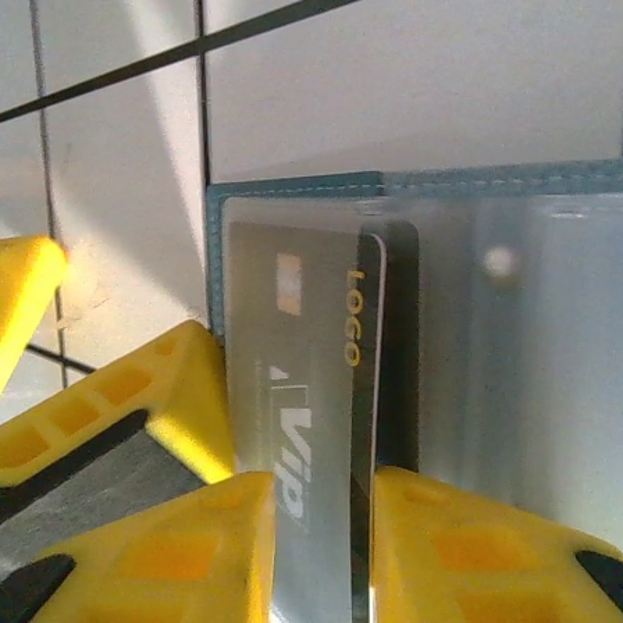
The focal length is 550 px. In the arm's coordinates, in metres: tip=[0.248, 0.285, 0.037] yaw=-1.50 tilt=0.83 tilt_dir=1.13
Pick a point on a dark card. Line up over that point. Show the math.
Dark card: pixel (308, 374)
Going straight down, the gripper lands at: (338, 487)
Error right in the image ≈ -0.009 m
Error up in the image ≈ 0.019 m
Image right, in the arm's axes = (cos(yaw), sin(yaw)) = (cos(-1.50), sin(-1.50)) = (0.071, -0.997)
Image up, in the arm's axes = (-sin(yaw), cos(yaw)) = (0.997, 0.071)
Move = error right · image right + error up · image up = -0.009 · (0.071, -0.997) + 0.019 · (0.997, 0.071) = (0.018, 0.010) m
New position = tip + move = (0.248, 0.285) + (0.018, 0.010) = (0.266, 0.295) m
Distance to move = √(0.018² + 0.010²) = 0.021 m
Already lined up (within 0.02 m)? 0.021 ≥ 0.02, so no
